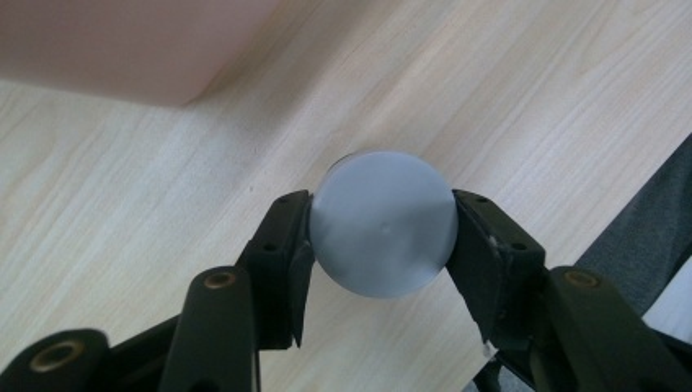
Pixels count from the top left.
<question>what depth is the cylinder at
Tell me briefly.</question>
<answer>About 3.7 in from the camera.</answer>
